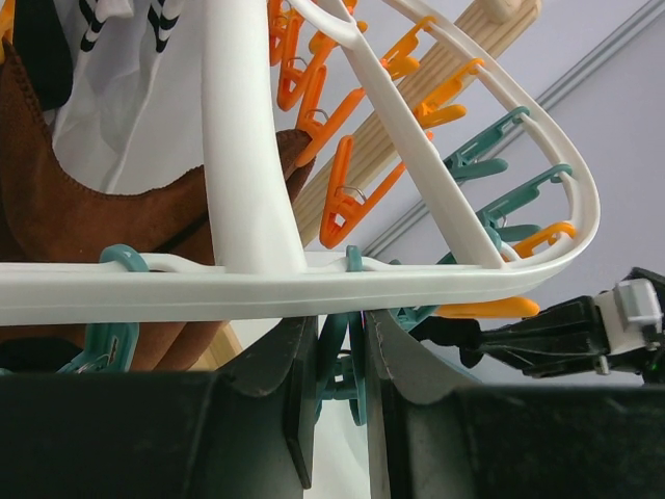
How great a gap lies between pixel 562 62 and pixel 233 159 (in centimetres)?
89.5

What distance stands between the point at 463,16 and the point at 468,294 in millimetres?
299

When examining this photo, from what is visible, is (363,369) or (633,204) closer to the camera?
(363,369)

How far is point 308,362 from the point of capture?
8.5 cm

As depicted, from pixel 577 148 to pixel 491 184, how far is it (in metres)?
0.187

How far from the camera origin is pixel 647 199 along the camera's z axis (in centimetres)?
75.8

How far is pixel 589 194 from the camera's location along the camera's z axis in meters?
0.184

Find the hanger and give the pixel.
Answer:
(249,281)

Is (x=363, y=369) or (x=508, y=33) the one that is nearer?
(x=363, y=369)

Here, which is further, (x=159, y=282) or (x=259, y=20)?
(x=259, y=20)

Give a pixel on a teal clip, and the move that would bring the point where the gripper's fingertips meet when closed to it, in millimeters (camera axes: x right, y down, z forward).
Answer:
(338,370), offset (-1, 19, -19)

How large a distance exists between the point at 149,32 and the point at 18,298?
233 millimetres

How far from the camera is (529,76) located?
31.59 inches

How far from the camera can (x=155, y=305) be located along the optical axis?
0.327 feet

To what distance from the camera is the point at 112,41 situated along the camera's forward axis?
0.845ft

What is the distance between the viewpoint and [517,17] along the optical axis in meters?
0.320

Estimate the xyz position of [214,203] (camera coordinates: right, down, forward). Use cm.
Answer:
(-3.9, -1.5, 12.7)

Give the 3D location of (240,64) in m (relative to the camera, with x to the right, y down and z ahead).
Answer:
(-0.036, -0.068, 0.149)

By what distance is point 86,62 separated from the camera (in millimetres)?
258
